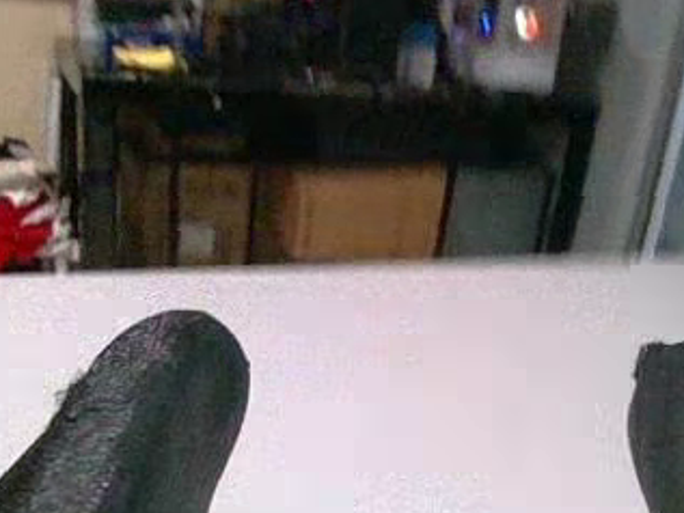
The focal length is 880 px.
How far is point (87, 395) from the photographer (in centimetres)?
7.9

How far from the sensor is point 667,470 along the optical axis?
3.50 inches

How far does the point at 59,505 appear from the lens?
6.3 centimetres

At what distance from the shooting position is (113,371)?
8.2 cm

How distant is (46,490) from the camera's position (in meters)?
0.065
